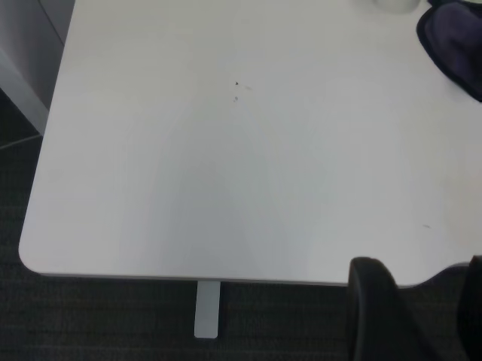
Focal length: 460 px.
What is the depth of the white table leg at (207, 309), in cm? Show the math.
Actual span: about 6.3 cm
Edges: (196, 309), (218, 310)
Span in pixels = sqrt((218 - 196)^2 + (310 - 309)^2) = 22 px
Depth = focal length * actual span / span in pixels = 460 * 6.3 / 22 = 131.7 cm
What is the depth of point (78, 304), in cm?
132.5
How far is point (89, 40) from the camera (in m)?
0.592
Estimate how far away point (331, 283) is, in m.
0.468
